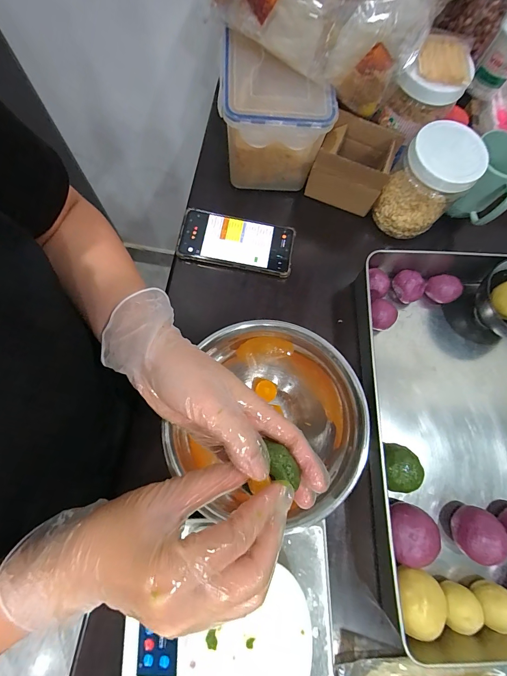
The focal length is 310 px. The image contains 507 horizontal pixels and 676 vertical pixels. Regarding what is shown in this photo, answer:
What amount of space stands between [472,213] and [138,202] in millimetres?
784

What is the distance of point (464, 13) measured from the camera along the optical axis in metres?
0.369

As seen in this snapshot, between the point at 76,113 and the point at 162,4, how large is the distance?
0.340 metres

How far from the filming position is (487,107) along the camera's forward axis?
46.5 cm

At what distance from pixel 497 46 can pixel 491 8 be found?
54 mm

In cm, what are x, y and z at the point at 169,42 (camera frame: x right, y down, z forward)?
(-13.2, -46.0, 49.3)

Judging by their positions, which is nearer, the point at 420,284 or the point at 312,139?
the point at 312,139

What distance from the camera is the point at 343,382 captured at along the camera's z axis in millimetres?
334

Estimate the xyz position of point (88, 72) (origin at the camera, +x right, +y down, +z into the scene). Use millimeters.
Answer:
(-309, -497, 591)

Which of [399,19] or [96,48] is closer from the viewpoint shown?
[399,19]

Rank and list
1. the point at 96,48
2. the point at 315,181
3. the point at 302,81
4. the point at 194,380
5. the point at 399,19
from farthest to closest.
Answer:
the point at 96,48
the point at 315,181
the point at 302,81
the point at 399,19
the point at 194,380

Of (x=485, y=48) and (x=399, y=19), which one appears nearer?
(x=399, y=19)

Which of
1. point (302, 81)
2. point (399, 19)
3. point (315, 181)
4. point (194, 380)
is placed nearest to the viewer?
point (194, 380)

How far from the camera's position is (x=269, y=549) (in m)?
0.182

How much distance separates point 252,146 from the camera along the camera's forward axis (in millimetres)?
395

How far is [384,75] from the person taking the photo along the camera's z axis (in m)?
0.361

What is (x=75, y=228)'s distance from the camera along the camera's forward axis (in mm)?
298

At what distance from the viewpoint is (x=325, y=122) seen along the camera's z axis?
0.366 meters

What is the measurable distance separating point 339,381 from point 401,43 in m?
0.367

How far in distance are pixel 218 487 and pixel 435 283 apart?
0.409m

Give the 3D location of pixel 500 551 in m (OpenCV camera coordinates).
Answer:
(0.268, 0.232, 0.341)

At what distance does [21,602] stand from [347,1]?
0.572 metres

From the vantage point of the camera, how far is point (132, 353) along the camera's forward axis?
0.769ft
